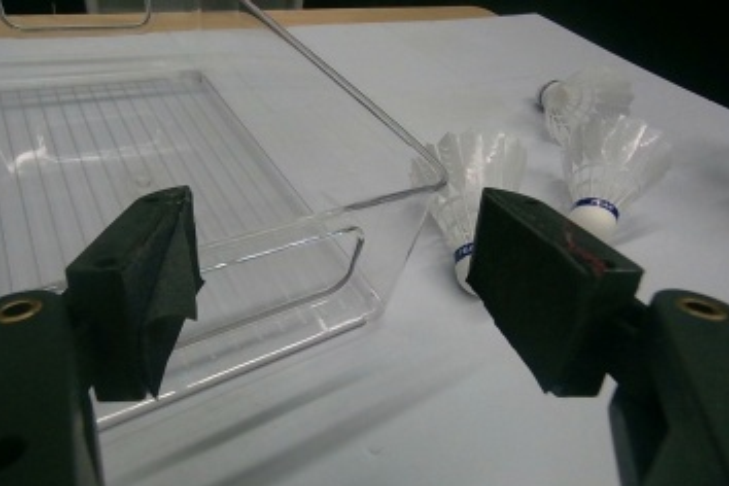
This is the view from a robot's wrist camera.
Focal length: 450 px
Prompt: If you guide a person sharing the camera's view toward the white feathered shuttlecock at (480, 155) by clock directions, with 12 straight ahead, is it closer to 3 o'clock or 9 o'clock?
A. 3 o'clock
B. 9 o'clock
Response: A

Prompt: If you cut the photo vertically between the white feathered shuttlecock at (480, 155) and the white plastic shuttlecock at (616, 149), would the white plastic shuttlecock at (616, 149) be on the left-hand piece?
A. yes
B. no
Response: B

